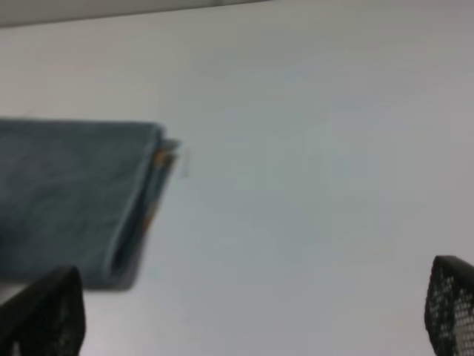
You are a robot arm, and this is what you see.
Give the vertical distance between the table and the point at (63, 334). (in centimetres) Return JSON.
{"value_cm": 27.2}
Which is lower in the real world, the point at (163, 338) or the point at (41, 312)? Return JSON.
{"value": "point at (163, 338)"}
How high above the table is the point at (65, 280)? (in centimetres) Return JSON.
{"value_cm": 27.7}
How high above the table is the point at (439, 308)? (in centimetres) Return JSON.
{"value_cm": 25.8}
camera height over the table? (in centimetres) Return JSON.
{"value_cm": 36.5}
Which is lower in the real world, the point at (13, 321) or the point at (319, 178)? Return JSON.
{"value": "point at (319, 178)"}
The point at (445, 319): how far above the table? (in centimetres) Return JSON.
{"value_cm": 25.9}
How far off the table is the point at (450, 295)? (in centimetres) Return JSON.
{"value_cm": 26.4}
